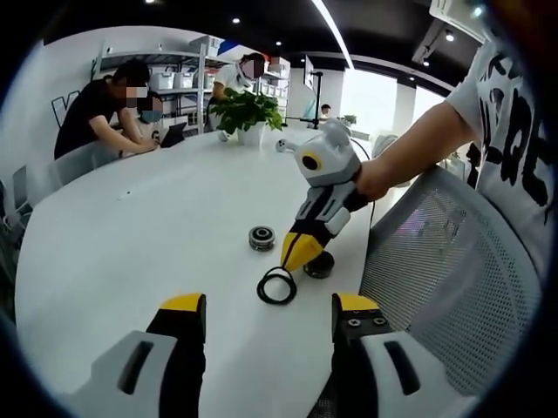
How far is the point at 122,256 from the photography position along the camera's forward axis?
23.2 cm

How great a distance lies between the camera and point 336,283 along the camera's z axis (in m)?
0.23

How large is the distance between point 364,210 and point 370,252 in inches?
5.06

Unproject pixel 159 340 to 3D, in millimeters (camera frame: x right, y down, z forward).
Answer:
(-48, 52, 50)

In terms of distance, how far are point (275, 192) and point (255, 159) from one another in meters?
0.28

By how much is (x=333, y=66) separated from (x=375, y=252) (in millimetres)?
5605

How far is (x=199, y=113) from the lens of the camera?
2.13m

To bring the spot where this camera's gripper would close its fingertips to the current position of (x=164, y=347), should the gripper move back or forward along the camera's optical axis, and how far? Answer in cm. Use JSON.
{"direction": "back", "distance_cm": 6.8}

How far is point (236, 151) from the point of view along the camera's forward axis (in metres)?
0.78

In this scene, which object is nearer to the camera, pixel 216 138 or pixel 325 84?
pixel 216 138

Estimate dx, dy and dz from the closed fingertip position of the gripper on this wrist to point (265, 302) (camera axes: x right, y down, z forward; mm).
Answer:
(-18, 49, 89)

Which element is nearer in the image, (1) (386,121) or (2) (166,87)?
(2) (166,87)

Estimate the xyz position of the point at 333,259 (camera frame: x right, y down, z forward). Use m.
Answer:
(0.079, 0.066, 0.247)

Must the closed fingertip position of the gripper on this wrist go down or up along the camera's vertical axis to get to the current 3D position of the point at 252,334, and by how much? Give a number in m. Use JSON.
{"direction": "down", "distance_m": 0.073}

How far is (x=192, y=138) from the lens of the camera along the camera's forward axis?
3.592ft

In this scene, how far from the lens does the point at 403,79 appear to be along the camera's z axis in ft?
10.21

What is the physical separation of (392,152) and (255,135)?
28.75 inches

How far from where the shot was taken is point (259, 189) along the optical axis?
0.46m

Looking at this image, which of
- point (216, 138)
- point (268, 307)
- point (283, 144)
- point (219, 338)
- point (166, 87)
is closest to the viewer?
point (219, 338)

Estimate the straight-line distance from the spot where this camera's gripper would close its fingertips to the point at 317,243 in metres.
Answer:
0.10

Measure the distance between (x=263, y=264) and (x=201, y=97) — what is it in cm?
260.2

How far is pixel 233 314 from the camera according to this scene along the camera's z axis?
0.19 meters

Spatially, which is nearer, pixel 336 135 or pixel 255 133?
pixel 336 135

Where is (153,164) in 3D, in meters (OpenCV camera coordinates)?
(-0.519, -0.206, 0.635)

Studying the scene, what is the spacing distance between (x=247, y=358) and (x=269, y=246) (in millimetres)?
170

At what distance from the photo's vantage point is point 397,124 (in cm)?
381.3

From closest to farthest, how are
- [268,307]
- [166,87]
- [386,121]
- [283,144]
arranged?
1. [268,307]
2. [283,144]
3. [166,87]
4. [386,121]
